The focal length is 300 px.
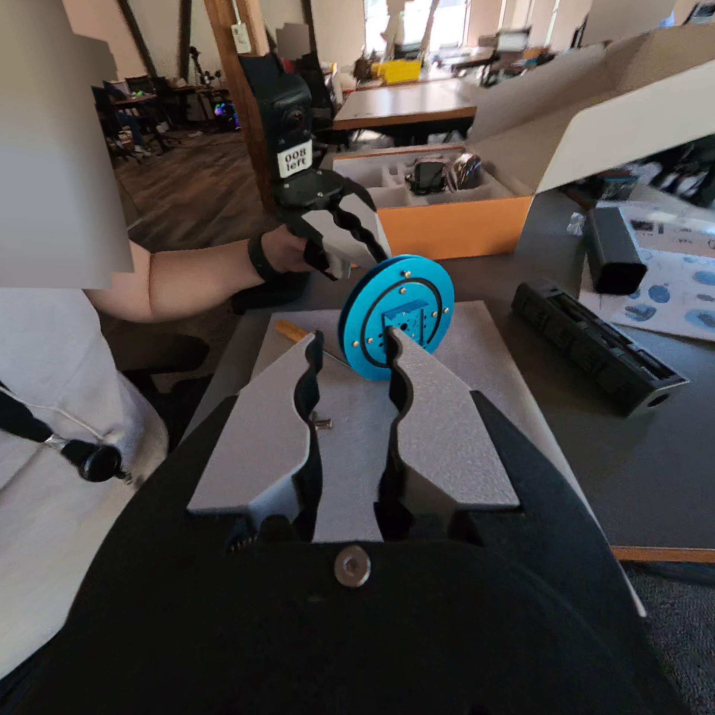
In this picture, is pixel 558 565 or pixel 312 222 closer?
pixel 558 565

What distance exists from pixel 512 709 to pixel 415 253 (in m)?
0.486

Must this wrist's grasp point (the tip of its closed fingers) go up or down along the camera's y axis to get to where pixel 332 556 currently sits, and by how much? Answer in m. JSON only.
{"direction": "down", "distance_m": 0.047}

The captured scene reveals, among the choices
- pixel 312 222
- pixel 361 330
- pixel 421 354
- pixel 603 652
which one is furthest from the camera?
pixel 312 222

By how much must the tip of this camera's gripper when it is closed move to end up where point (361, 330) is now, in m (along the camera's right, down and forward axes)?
(0.005, -0.010, 0.104)

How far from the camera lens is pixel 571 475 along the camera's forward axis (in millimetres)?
227

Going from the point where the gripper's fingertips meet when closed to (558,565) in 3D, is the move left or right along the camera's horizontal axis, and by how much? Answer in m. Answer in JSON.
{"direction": "right", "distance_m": 0.037}

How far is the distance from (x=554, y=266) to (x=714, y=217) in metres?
0.311

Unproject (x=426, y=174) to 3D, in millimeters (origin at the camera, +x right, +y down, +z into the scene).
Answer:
(110, -292, 478)

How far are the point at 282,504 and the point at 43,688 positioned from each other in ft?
0.130

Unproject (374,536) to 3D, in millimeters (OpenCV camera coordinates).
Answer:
(12, 124, 208)

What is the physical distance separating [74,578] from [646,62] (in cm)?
105.4

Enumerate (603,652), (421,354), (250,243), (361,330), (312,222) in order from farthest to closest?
(250,243)
(312,222)
(361,330)
(421,354)
(603,652)

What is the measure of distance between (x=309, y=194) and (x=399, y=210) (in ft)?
0.528

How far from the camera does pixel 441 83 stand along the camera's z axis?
1.943 m

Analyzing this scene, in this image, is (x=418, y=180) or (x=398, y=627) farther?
(x=418, y=180)

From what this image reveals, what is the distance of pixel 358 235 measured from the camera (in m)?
0.305

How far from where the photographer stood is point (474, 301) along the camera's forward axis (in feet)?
1.287

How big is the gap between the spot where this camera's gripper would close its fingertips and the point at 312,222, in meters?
0.183

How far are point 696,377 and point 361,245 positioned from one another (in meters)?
0.342

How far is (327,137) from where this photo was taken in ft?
7.377

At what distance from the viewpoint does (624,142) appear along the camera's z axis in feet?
1.252

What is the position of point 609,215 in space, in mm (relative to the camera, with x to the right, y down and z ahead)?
(371, -209, 442)

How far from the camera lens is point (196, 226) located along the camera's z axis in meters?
2.659

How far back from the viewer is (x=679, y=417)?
0.258 metres

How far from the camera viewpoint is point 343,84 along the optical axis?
15.639ft

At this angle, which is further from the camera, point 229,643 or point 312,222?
point 312,222
